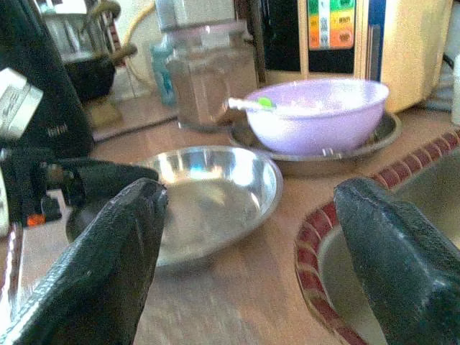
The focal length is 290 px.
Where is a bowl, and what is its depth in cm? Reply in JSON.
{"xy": [343, 125], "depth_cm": 25.0}
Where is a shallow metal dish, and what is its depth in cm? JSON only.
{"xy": [224, 188], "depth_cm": 26.4}
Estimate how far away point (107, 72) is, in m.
0.555
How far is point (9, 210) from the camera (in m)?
0.182
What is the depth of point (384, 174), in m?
0.272
